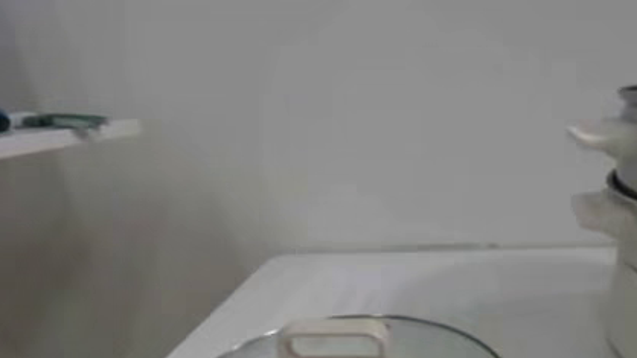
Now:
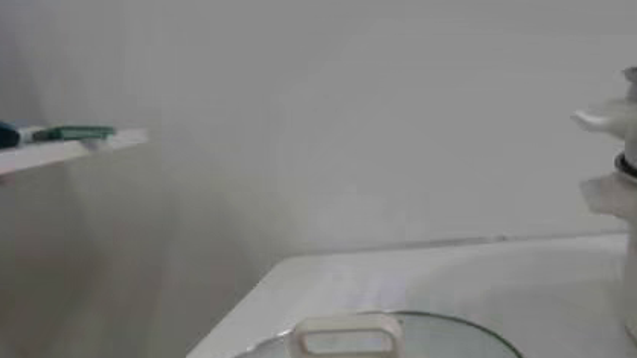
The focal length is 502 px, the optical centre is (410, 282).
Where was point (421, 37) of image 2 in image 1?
[421, 42]
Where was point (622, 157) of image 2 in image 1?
[614, 175]
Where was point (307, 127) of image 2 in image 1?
[302, 125]
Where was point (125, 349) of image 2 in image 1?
[109, 339]
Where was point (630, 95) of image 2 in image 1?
[623, 114]
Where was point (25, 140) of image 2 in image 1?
[15, 126]
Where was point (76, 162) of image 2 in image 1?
[68, 150]
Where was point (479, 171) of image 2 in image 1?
[472, 178]
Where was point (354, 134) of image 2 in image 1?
[350, 135]
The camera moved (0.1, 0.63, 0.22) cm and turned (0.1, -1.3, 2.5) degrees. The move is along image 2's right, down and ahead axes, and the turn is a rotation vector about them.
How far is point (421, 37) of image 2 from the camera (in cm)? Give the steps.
Match in image 1: (421, 42)
Lens distortion: small
Without the rotation = (421, 42) rotated by (-0.1, 1.3, -2.5) degrees = (422, 42)
Shift in y = 42 - 37 = 5 px, too small to triangulate
Depth ~ 62.8 cm
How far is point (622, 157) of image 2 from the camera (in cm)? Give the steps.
Match in image 1: (614, 175)
Lens distortion: small
Without the rotation = (614, 175) rotated by (-0.1, 1.3, -2.5) degrees = (622, 166)
Shift in y = 166 - 157 = 9 px, too small to triangulate
Depth ~ 40.3 cm
